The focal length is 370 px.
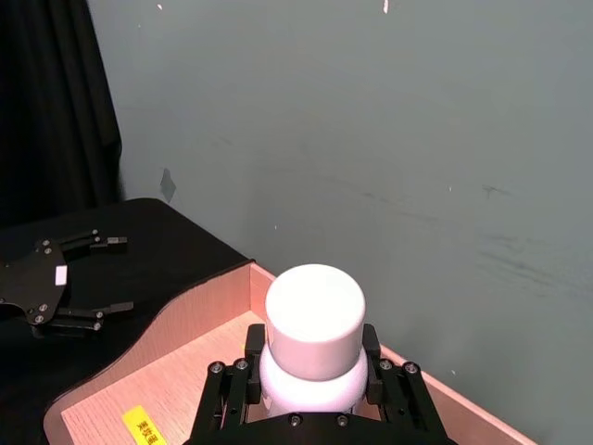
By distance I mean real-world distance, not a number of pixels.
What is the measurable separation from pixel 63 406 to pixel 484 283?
0.361 meters

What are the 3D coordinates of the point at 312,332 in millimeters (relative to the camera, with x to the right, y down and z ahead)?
(6, 33, 111)

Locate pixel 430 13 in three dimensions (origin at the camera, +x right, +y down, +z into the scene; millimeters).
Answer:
(116, -179, 309)

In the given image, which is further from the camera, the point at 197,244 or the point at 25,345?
the point at 197,244

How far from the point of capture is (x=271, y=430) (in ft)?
0.328

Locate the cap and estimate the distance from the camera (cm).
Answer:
(315,320), 11.5 cm

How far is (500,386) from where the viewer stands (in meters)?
0.359

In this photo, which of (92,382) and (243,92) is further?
(243,92)

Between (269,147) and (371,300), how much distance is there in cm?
24.6

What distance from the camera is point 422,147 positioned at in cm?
34.8

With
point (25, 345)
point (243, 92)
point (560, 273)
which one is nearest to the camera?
point (560, 273)

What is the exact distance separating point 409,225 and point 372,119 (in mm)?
118

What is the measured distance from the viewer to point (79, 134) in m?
0.836

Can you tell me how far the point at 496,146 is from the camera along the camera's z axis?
0.989ft

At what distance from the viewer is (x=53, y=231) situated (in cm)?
66.0

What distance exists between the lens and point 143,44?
2.228ft

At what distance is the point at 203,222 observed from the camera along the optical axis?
2.328 ft

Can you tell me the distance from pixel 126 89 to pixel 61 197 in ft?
1.046
